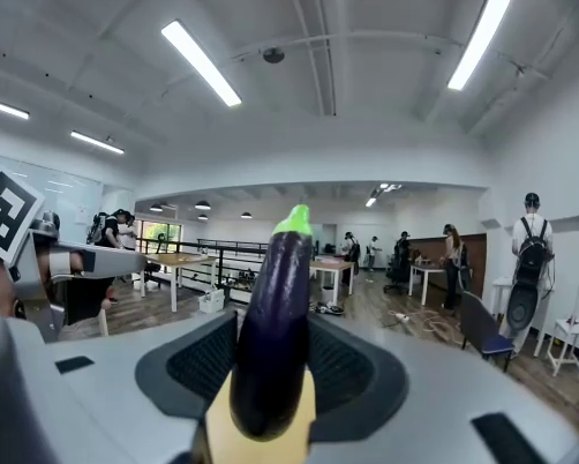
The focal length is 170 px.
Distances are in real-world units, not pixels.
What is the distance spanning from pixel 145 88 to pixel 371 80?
3.94 m

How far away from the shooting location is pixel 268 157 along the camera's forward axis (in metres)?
3.11

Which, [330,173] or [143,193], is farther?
[143,193]

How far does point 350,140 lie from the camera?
2.77 meters

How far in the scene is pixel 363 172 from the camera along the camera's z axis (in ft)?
8.77

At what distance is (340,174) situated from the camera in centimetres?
276.0

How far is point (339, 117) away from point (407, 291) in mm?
4500

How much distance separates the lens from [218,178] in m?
3.33

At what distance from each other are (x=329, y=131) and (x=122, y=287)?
5.13 meters

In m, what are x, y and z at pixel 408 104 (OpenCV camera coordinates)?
(2.146, -2.206, 2.341)

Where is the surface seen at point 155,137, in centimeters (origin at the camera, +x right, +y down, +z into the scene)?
(-363.6, -258.7, 360.3)

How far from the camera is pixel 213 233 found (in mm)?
6325

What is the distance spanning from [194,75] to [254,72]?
3.389 ft

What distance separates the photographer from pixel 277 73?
213.0 centimetres

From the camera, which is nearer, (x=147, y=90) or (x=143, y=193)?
(x=147, y=90)

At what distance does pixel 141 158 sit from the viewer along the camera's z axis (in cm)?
399.8
